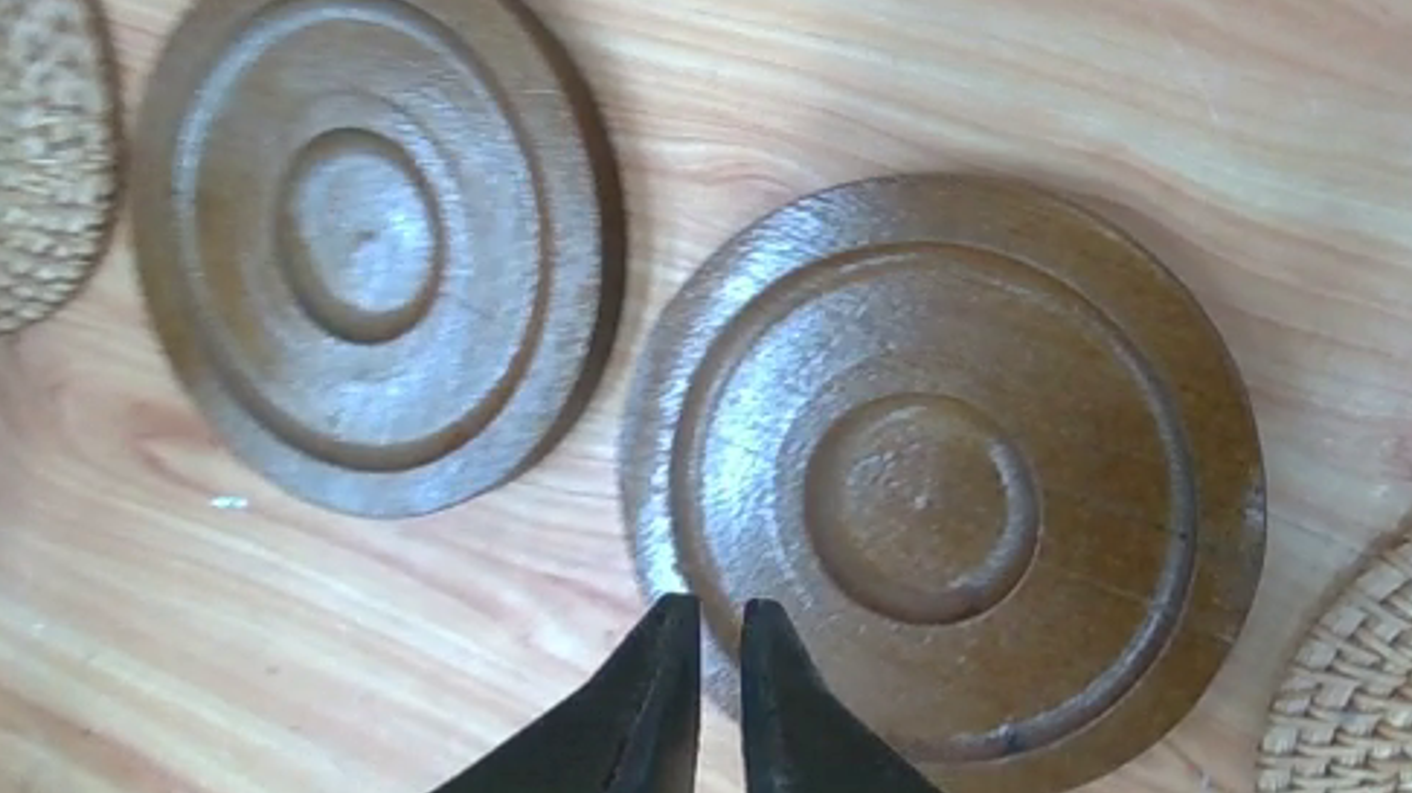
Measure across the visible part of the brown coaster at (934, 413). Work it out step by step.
True size ≈ 10.8 cm
Opposite edges: (645, 357), (1249, 591)
Apparent size = sqrt((1249 - 645)^2 + (591 - 357)^2) = 648 px
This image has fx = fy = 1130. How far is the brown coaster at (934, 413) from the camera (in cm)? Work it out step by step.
Distance from the camera = focal length * true size / apparent size = 1130 * 10.8 / 648 = 18.8 cm
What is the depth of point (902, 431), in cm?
18.9
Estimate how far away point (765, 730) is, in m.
0.098
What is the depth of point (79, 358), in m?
0.263
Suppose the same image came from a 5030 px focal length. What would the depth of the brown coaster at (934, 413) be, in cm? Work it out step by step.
Distance from the camera = focal length * true size / apparent size = 5030 * 10.8 / 648 = 83.8 cm
